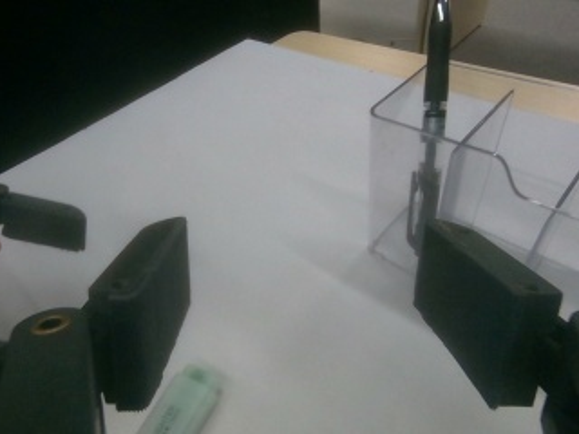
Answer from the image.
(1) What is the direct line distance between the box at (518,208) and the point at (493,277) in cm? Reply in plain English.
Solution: The Euclidean distance from the box at (518,208) to the point at (493,277) measures 10.5 centimetres.
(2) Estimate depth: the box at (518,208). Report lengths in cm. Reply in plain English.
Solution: Relative to the camera, the box at (518,208) sits at a depth of 16.3 centimetres.
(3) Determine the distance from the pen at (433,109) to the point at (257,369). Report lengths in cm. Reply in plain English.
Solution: The pen at (433,109) and the point at (257,369) sit about 16.6 centimetres from each other.
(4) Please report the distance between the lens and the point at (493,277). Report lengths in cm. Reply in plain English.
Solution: From the viewpoint of this photo, the point at (493,277) is 7.4 centimetres away.
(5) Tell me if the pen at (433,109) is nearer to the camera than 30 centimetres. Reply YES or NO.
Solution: YES
